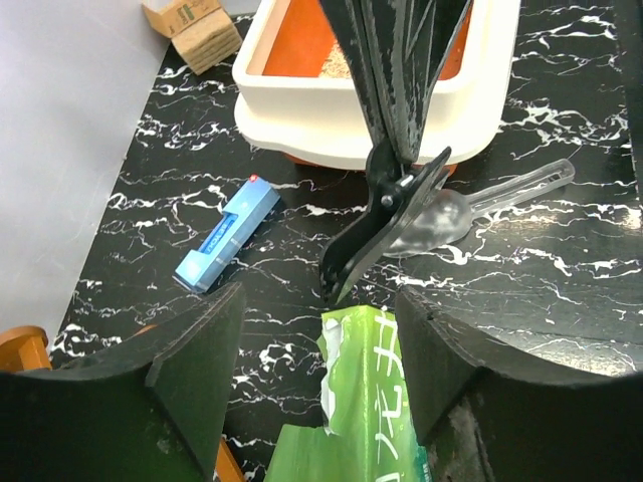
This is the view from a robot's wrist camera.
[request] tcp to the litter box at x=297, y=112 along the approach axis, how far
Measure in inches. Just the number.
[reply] 11.0
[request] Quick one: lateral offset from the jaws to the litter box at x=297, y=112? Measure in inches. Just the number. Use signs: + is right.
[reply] -1.0
